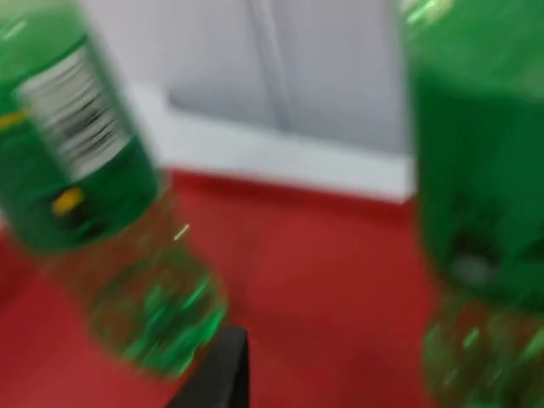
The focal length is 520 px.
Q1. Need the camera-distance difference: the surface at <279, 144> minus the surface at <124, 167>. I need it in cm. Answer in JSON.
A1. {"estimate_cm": 23.0}

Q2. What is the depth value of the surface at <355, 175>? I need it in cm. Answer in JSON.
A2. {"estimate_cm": 35.6}

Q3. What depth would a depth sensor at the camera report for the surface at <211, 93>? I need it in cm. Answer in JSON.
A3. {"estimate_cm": 44.4}

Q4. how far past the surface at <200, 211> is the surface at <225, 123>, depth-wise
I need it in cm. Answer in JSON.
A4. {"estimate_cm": 10.1}

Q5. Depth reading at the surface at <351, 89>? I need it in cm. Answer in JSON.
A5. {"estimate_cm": 35.8}

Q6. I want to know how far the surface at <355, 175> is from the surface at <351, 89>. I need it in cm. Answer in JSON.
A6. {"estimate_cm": 5.9}

